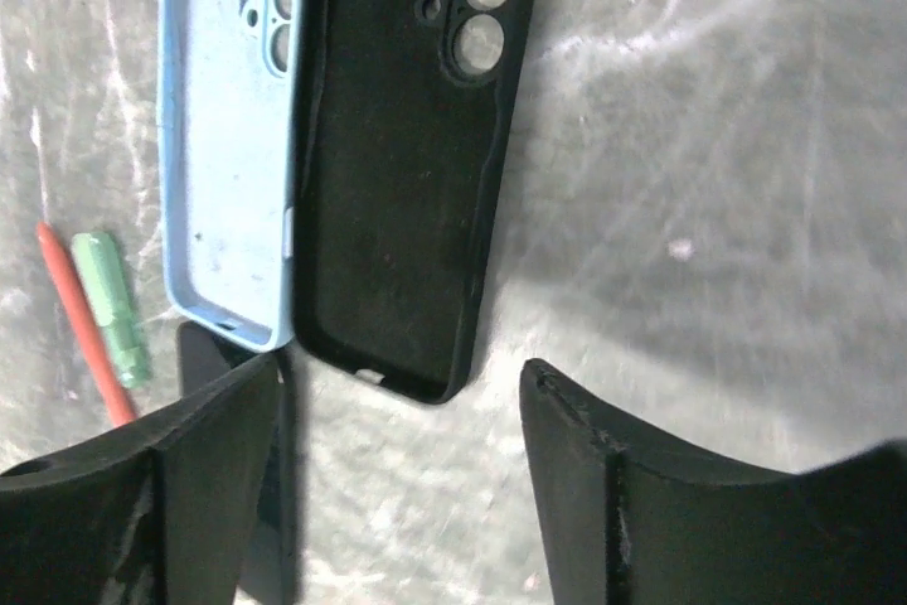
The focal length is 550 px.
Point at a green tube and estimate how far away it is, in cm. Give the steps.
Location: (93, 248)
Opposite edges: (88, 233), (138, 385)
Apparent size = √((138 − 88)² + (385 − 233)²) = 160 px
Real size ≈ 8.3 cm
Depth = focal length × real size / apparent size = 550 × 8.3 / 160 = 28.5 cm
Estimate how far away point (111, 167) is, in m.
0.273
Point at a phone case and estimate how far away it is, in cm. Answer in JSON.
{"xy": [408, 116], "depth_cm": 17.6}
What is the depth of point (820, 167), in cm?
12.7
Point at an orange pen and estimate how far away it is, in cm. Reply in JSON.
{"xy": [56, 257], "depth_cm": 30.8}
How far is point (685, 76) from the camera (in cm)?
13.7
